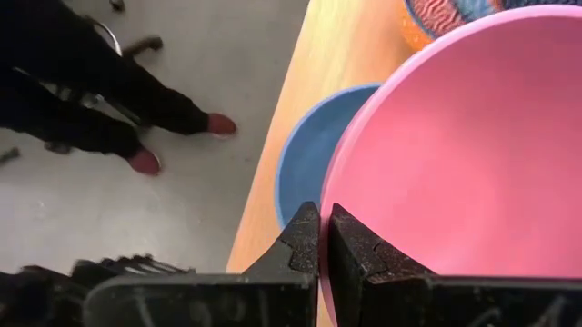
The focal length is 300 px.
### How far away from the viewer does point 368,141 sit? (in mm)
112

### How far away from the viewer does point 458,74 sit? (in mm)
112

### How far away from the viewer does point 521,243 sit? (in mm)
140

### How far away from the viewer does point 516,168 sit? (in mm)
137

